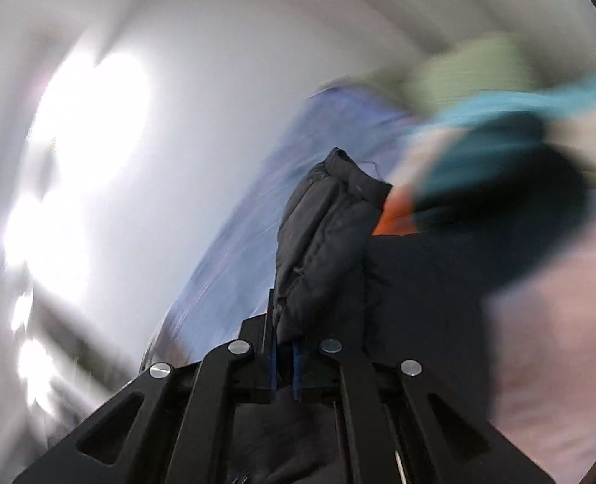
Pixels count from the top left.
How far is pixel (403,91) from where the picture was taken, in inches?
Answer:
39.0 inches
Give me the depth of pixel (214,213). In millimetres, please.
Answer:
1232 millimetres
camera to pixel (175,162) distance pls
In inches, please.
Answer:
46.6 inches
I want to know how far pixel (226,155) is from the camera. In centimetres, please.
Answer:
117.7 centimetres
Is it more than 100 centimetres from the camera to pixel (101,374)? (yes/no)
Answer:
yes
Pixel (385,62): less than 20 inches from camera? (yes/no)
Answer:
no
